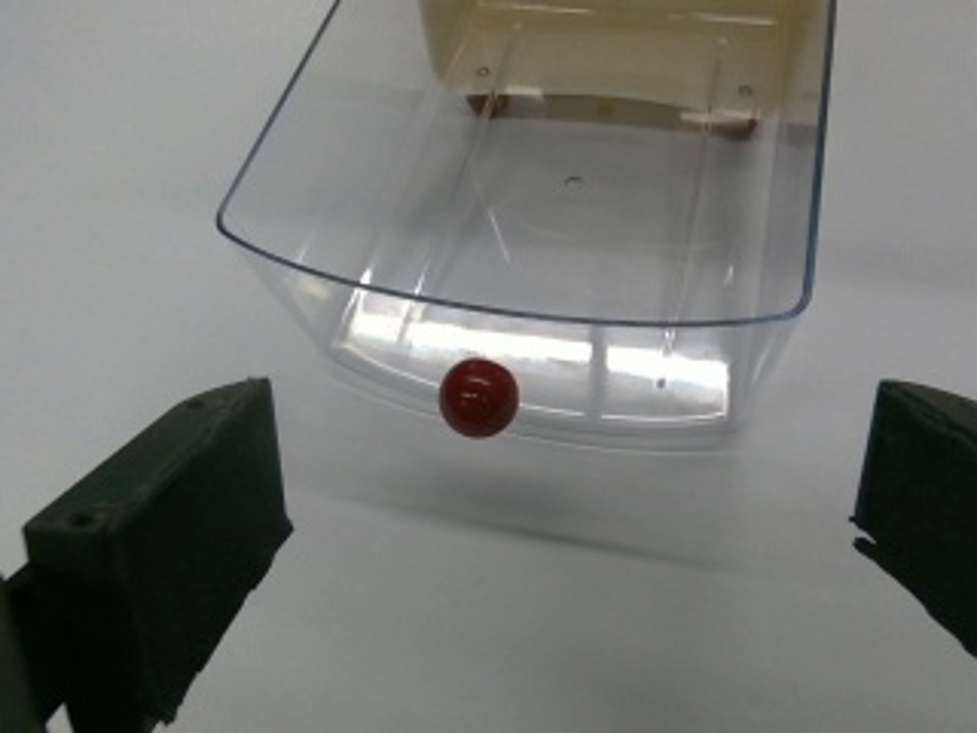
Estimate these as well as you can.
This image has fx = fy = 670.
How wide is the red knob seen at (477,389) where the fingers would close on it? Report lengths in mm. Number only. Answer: 17
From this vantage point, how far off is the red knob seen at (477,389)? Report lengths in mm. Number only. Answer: 143
